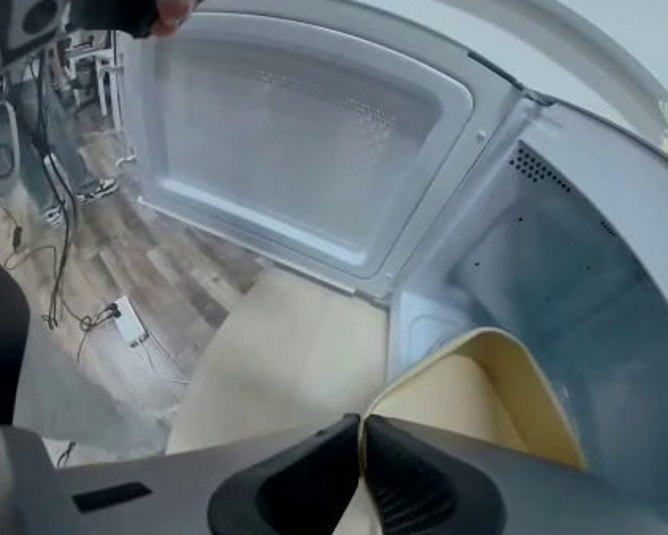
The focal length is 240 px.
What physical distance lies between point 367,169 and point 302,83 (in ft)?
0.268

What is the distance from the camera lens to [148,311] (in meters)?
0.923

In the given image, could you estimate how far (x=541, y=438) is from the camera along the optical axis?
0.100 metres

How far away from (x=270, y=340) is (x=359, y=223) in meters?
0.144

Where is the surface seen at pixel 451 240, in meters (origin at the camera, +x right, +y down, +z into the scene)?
(0.100, -0.025, 0.191)

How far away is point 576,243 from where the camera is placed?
168 mm

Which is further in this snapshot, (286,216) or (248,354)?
(286,216)

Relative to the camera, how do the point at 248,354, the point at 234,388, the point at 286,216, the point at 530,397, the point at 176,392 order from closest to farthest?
the point at 530,397 → the point at 234,388 → the point at 248,354 → the point at 286,216 → the point at 176,392

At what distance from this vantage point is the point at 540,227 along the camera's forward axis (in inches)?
6.97

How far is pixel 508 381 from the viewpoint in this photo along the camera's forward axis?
4.68 inches

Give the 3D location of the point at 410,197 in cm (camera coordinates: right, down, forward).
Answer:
(6.0, -5.8, 18.6)

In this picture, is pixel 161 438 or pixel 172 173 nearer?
pixel 172 173

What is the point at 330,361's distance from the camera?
0.232m

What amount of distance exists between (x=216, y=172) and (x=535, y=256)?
0.341 meters

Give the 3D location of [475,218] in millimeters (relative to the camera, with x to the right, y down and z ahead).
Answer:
(110, -41, 170)

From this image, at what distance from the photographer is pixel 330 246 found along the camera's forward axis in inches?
9.90

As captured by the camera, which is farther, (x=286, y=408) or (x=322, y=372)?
(x=322, y=372)

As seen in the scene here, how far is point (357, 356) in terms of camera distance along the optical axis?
0.241 metres

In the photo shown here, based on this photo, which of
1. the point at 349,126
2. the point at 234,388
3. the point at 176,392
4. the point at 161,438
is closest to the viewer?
the point at 349,126

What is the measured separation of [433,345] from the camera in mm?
216

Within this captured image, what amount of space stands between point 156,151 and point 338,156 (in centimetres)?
21.2

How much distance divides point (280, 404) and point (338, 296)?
0.453 ft

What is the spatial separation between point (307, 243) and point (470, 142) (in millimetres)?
175
